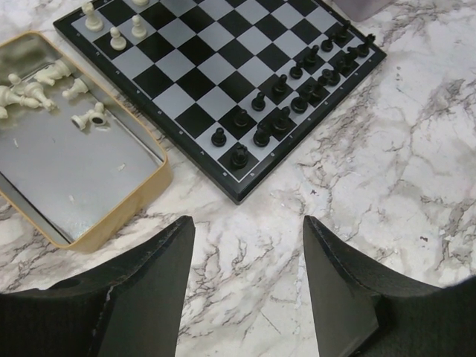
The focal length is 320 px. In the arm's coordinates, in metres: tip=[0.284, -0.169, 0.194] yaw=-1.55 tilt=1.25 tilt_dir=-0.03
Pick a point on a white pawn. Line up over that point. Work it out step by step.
White pawn: pixel (119, 42)
Spot straight below the gripper: (225, 268)
Error right in the picture ≈ -0.126 m
Error up in the picture ≈ 0.231 m
Picture right, in the arm's axes = (cos(yaw), sin(yaw)) = (cos(-1.55), sin(-1.55)) = (0.021, -1.000)
Picture up, in the arm's axes = (-sin(yaw), cos(yaw)) = (1.000, 0.021)
Move = error right * picture right + error up * picture up = -0.126 * (0.021, -1.000) + 0.231 * (1.000, 0.021) = (0.228, 0.131) m
Target = tip + move = (0.284, -0.169) + (0.228, 0.131) = (0.512, -0.038) m
Distance to move = sqrt(0.228^2 + 0.131^2) = 0.263 m
Already lined up (within 0.02 m)? 0.263 >= 0.02, so no
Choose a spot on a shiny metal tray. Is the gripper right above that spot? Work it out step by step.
Shiny metal tray: pixel (64, 170)
Spot straight below the gripper: (225, 268)
Error right in the picture ≈ -0.162 m
Error up in the picture ≈ 0.089 m
Picture right, in the arm's axes = (cos(yaw), sin(yaw)) = (cos(-1.55), sin(-1.55)) = (0.021, -1.000)
Picture up, in the arm's axes = (-sin(yaw), cos(yaw)) = (1.000, 0.021)
Move = error right * picture right + error up * picture up = -0.162 * (0.021, -1.000) + 0.089 * (1.000, 0.021) = (0.086, 0.164) m
Target = tip + move = (0.284, -0.169) + (0.086, 0.164) = (0.370, -0.005) m
Distance to move = sqrt(0.086^2 + 0.164^2) = 0.185 m
Lined up (within 0.02 m)? 0.185 >= 0.02, so no
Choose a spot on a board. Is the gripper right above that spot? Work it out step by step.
Board: pixel (219, 47)
Spot straight below the gripper: (225, 268)
Error right in the picture ≈ -0.018 m
Error up in the picture ≈ 0.246 m
Picture right, in the arm's axes = (cos(yaw), sin(yaw)) = (cos(-1.55), sin(-1.55)) = (0.021, -1.000)
Picture up, in the arm's axes = (-sin(yaw), cos(yaw)) = (1.000, 0.021)
Move = error right * picture right + error up * picture up = -0.018 * (0.021, -1.000) + 0.246 * (1.000, 0.021) = (0.246, 0.023) m
Target = tip + move = (0.284, -0.169) + (0.246, 0.023) = (0.530, -0.146) m
Distance to move = sqrt(0.246^2 + 0.023^2) = 0.247 m
Lined up (within 0.02 m)? 0.247 >= 0.02, so no
